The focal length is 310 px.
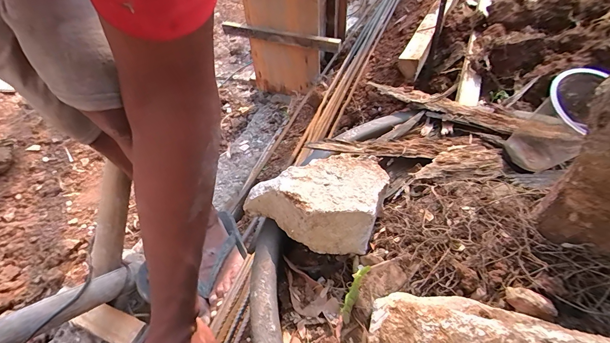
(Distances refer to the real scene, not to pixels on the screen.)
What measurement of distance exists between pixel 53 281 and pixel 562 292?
3.502ft

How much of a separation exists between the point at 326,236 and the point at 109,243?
611 millimetres

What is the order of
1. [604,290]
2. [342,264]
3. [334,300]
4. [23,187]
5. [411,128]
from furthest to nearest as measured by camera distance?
1. [23,187]
2. [411,128]
3. [342,264]
4. [334,300]
5. [604,290]

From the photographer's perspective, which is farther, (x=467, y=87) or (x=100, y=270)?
(x=100, y=270)

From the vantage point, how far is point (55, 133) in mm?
1155

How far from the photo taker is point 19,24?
25.1 centimetres

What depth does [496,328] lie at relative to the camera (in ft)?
0.484

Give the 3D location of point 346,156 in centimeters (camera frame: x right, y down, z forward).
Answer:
(4.9, -1.8, 37.1)

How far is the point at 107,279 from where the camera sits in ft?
2.204

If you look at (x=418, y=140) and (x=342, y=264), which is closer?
(x=342, y=264)

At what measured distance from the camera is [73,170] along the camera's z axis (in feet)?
3.584

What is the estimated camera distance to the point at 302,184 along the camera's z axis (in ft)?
1.021

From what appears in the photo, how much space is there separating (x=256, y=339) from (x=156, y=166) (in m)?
0.176

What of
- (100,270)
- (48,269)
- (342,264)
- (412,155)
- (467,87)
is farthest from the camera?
(48,269)

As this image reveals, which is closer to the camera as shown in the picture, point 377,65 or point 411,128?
point 411,128

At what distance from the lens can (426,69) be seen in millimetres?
786

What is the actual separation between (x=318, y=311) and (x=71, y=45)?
0.314 meters

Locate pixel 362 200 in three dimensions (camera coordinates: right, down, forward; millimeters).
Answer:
(56, 28, 296)

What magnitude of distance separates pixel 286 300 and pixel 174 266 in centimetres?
12.0

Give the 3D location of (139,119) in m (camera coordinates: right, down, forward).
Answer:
(-0.146, -0.046, 0.272)

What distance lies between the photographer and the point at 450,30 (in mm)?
794

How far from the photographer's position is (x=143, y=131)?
0.277m

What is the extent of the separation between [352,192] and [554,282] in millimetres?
168
